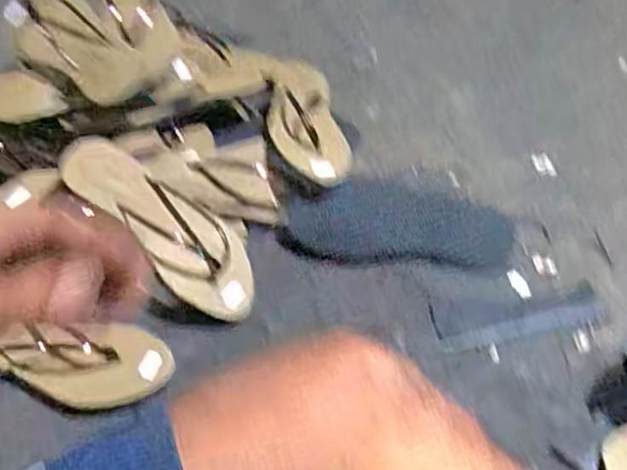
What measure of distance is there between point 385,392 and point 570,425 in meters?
0.366

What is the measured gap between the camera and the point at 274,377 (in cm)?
32.8

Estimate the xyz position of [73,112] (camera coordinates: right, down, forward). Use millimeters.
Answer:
(-262, -134, 713)

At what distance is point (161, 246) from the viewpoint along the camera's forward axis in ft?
2.126

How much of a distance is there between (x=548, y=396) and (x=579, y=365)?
0.171 ft

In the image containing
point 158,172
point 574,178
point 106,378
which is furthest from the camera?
point 574,178

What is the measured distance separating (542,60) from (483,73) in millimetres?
98

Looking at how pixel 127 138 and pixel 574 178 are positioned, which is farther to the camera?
pixel 574 178

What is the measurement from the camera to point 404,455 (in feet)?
1.023

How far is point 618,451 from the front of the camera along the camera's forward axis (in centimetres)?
58.6

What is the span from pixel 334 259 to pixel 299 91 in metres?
0.215

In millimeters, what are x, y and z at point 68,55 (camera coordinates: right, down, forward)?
(-266, -195, 709)

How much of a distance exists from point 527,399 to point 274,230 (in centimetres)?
31.4

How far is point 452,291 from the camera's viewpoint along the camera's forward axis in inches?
27.72

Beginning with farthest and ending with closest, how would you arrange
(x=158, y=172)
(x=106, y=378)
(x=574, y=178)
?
1. (x=574, y=178)
2. (x=158, y=172)
3. (x=106, y=378)

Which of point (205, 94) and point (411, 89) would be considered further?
point (411, 89)

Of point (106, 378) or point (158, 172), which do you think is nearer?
point (106, 378)

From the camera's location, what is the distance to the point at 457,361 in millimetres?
654

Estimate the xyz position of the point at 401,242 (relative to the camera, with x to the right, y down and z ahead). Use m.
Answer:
(0.097, 0.008, 0.730)

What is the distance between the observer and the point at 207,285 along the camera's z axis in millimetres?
668

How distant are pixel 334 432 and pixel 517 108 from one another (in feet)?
2.957

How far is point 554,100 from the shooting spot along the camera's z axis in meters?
1.077

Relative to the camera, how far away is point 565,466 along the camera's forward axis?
1.916 ft
